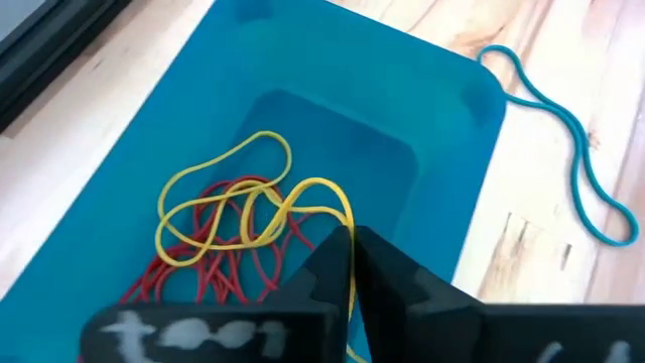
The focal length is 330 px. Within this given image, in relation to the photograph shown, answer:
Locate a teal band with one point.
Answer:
[578,153]

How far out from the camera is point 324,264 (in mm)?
77

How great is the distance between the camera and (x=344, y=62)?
0.522 ft

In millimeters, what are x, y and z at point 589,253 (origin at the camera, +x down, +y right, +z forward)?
(39, 150, 183)

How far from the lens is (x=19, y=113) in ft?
0.605

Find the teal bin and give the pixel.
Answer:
(423, 91)

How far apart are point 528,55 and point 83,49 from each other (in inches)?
11.36

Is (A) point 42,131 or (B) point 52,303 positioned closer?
(B) point 52,303

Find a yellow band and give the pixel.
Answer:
(202, 218)

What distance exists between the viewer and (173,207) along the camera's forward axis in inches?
6.26

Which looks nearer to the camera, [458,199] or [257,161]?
[458,199]

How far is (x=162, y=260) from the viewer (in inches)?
6.22

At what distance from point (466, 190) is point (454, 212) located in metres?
0.010

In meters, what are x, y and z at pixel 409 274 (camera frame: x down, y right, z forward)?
(0.020, 0.019, 0.072)

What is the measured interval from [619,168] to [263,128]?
0.718 feet

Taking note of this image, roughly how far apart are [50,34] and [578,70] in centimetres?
33.2

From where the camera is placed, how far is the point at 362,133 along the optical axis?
0.193m

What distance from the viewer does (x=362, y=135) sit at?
19.2cm

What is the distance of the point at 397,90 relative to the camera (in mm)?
162

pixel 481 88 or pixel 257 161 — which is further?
pixel 257 161
